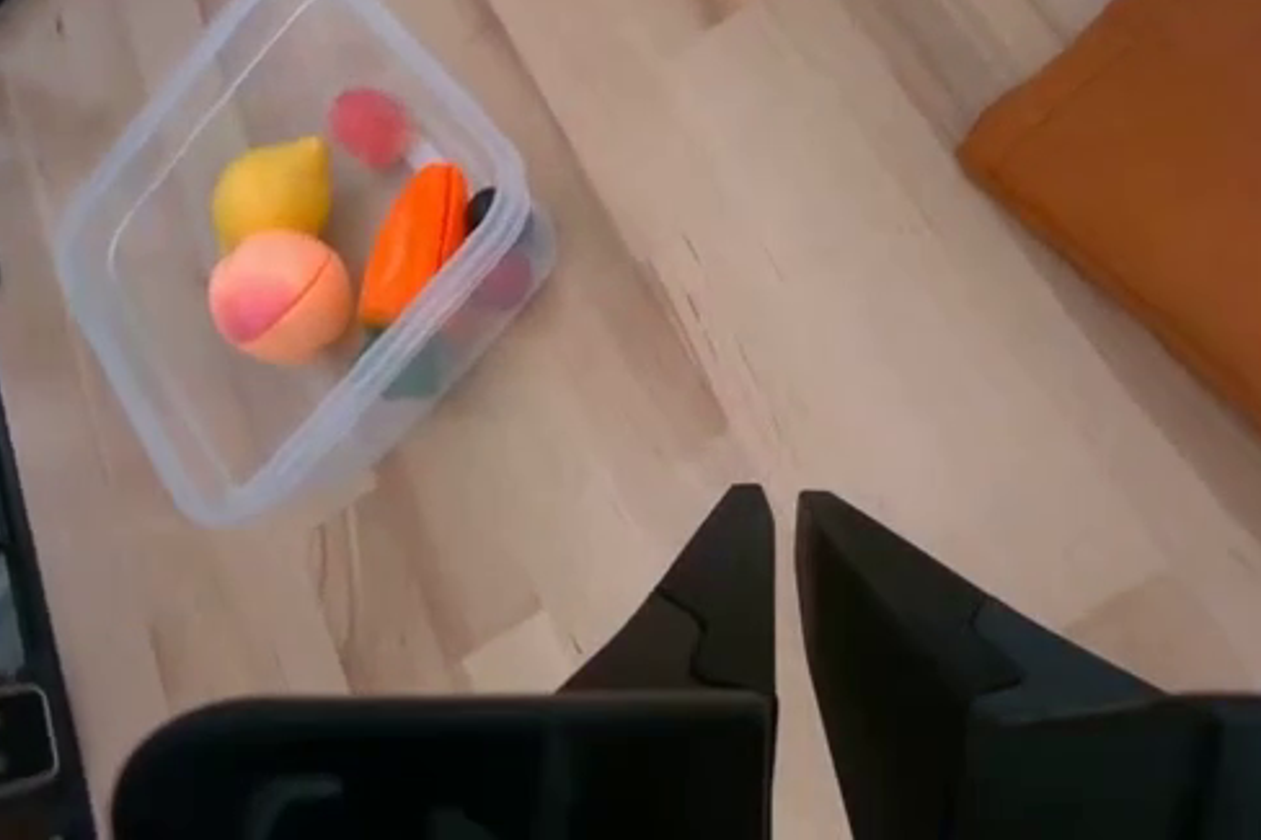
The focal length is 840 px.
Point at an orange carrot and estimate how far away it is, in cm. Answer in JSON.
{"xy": [422, 231], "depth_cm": 31.4}
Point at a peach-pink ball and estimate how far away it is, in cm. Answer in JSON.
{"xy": [280, 285], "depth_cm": 31.9}
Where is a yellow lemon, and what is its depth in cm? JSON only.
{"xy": [272, 192], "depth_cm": 33.8}
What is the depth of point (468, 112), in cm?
27.3
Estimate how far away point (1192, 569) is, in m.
0.239
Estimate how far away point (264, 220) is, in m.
0.338
